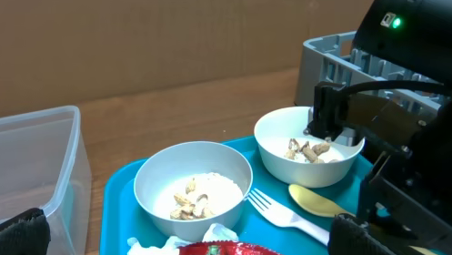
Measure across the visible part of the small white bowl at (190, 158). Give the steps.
Real size ~ 11.6 cm
Edges: (146, 210), (249, 166)
Size in pixels = sqrt((249 - 146)**2 + (210 - 166)**2) = 112 px
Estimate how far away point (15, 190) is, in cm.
38.3
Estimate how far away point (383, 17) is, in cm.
16.2
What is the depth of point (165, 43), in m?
0.580
